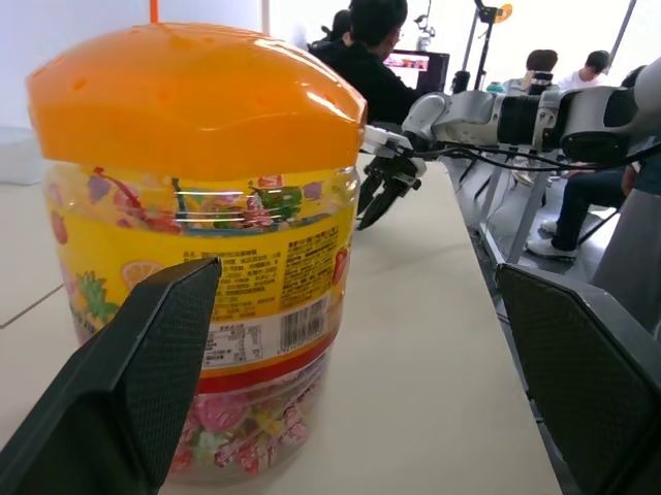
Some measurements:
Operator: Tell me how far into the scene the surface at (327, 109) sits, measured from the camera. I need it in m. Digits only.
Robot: 0.136
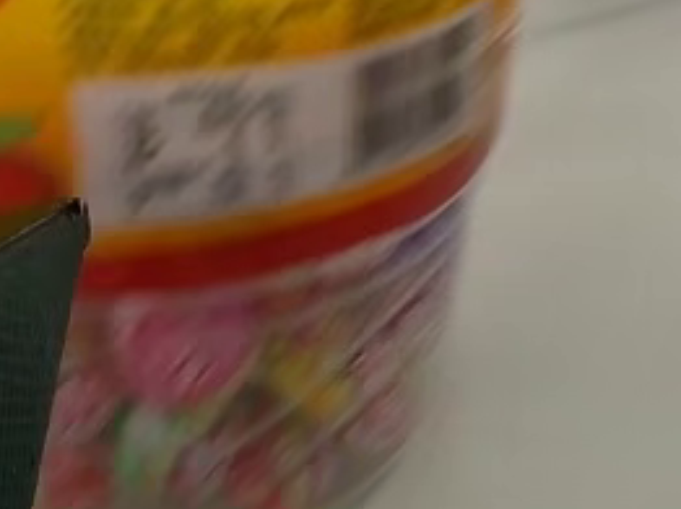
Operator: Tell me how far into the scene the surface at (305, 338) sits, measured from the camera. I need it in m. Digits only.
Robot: 0.153
